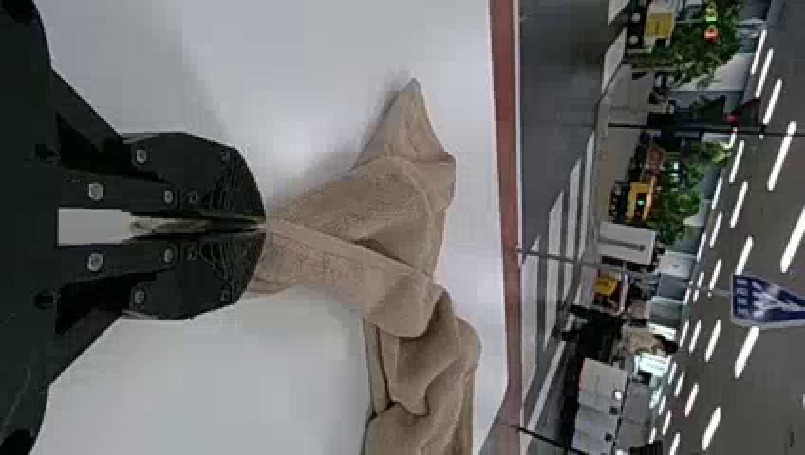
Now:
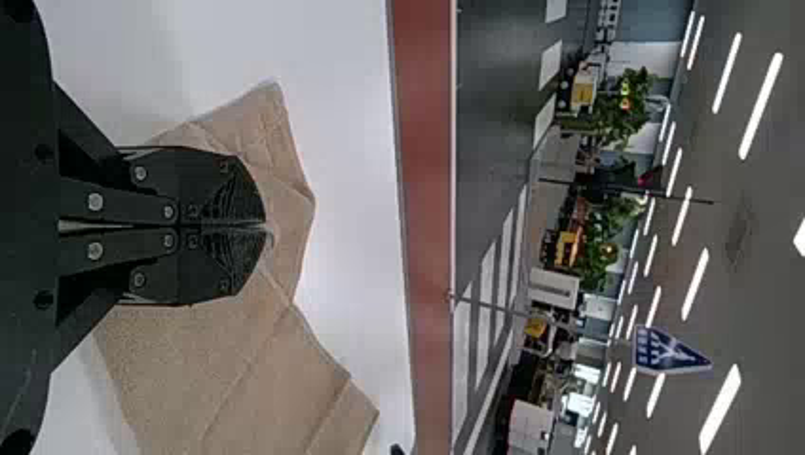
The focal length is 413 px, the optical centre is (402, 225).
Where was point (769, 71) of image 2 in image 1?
out of view
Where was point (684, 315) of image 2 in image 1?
[784, 266]
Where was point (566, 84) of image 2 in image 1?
[638, 16]
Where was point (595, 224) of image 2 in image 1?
[671, 174]
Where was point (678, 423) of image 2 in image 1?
[776, 384]
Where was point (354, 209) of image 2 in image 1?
[447, 90]
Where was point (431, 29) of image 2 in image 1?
out of view
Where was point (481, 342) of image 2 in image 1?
[549, 299]
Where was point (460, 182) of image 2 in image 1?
[525, 129]
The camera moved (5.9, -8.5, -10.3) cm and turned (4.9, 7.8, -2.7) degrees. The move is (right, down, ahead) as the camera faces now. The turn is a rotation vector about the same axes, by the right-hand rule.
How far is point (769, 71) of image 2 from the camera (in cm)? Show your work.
In image 1: out of view, so can't triangulate
Estimated depth: about 484.9 cm
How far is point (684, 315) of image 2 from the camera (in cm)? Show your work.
In image 1: (784, 266)
Lens distortion: small
Corrected for the turn = (784, 266) rotated by (-4.9, -7.8, 2.7) degrees = (692, 311)
Shift in x = 692 - 684 = 8 px, too small to triangulate
Estimated depth: about 639.7 cm
